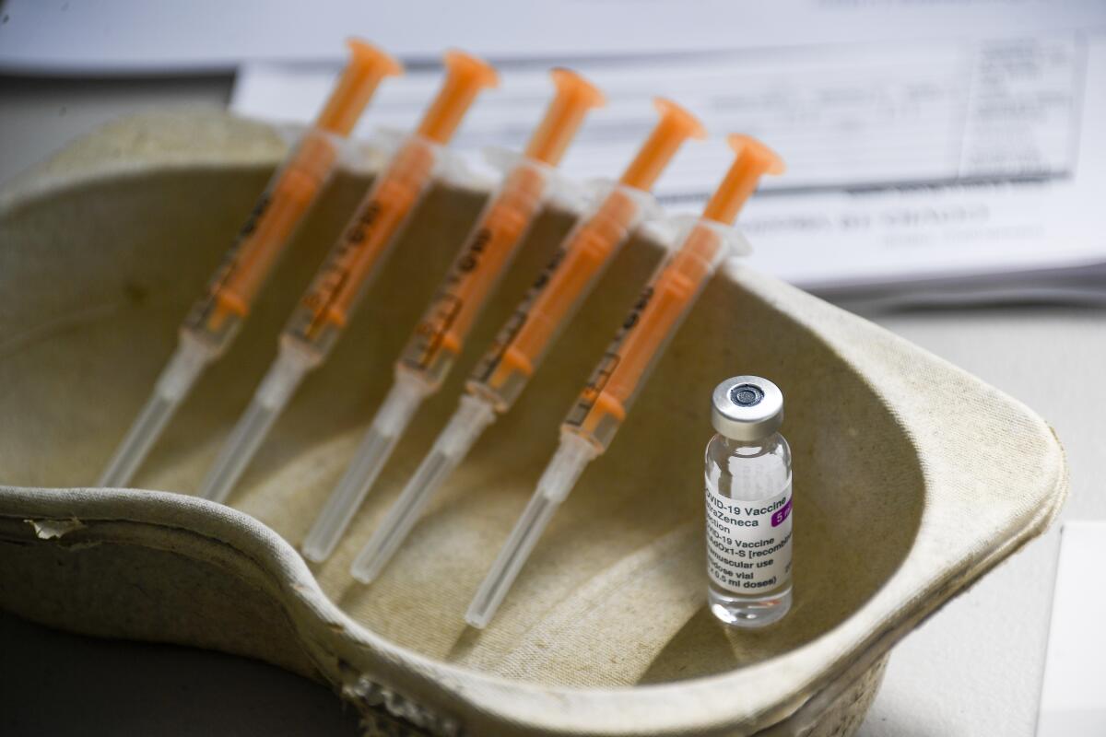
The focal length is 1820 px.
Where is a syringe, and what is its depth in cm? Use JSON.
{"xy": [459, 302], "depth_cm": 38.9}
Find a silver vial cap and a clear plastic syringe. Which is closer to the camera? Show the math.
Silver vial cap: pixel (747, 408), depth ≈ 32.6 cm
Clear plastic syringe: pixel (627, 364), depth ≈ 36.8 cm
Depths: 32.6 < 36.8
Closer to the camera: silver vial cap
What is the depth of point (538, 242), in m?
0.396
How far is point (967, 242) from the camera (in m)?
0.450
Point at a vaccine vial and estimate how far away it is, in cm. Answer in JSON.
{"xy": [748, 504], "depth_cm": 33.1}
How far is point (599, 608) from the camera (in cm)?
36.1
